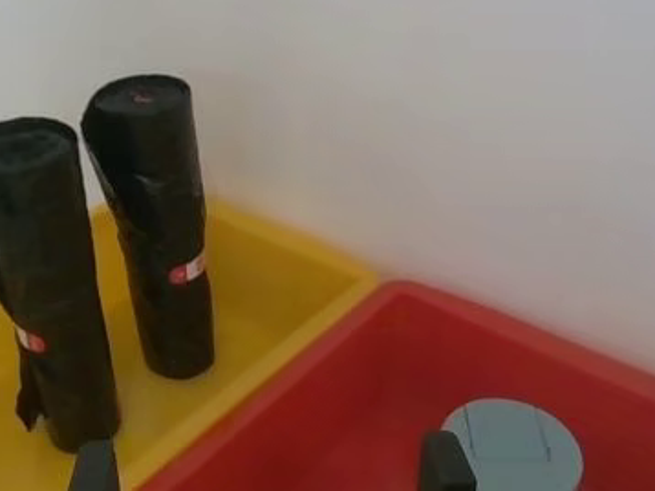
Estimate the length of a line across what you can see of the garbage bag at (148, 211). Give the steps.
True span ≈ 16.1 cm
Opposite edges: (132, 78), (169, 376)
Span in pixels = √((169 - 132)² + (376 - 78)²) = 300 px
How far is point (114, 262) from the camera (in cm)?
42.7
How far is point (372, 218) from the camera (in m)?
0.38
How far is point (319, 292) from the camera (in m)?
0.39
